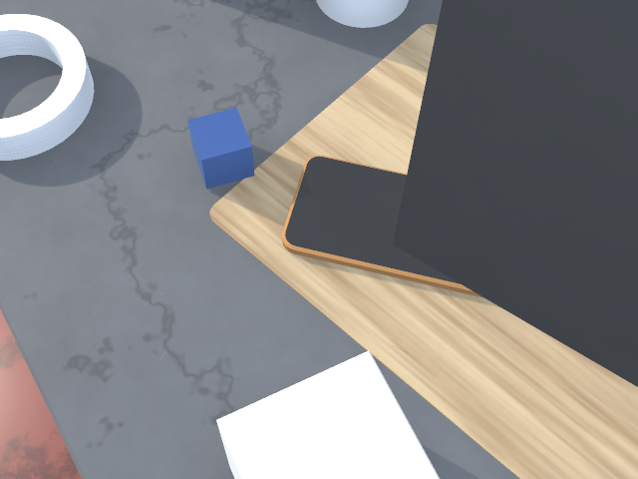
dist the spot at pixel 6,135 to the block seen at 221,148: 0.14 m
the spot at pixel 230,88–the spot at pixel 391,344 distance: 0.22 m
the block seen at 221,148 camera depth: 0.50 m
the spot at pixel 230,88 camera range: 0.56 m
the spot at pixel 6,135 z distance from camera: 0.51 m
